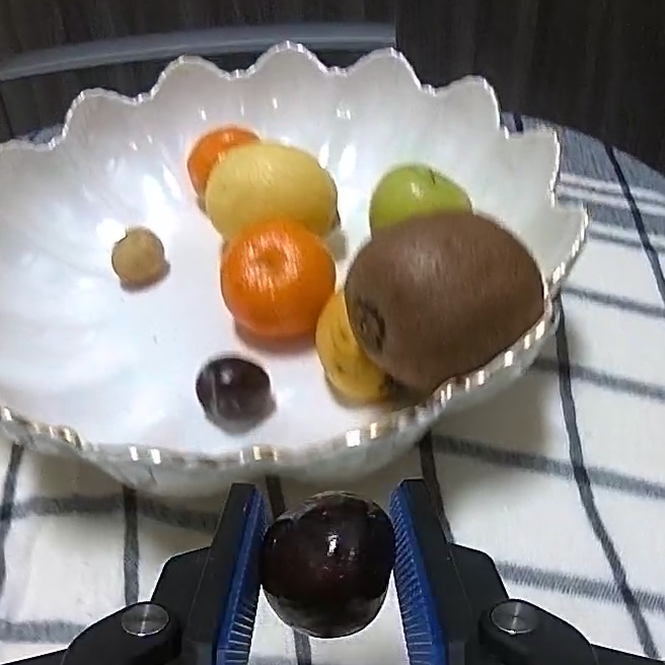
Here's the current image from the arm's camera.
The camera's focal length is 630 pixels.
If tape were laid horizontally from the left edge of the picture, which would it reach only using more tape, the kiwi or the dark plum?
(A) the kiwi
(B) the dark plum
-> A
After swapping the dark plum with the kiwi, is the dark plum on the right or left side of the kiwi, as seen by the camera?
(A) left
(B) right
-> B
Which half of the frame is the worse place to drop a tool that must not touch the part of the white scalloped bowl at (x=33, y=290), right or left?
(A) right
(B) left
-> B
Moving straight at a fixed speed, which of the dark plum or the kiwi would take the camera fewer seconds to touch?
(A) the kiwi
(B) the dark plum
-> B
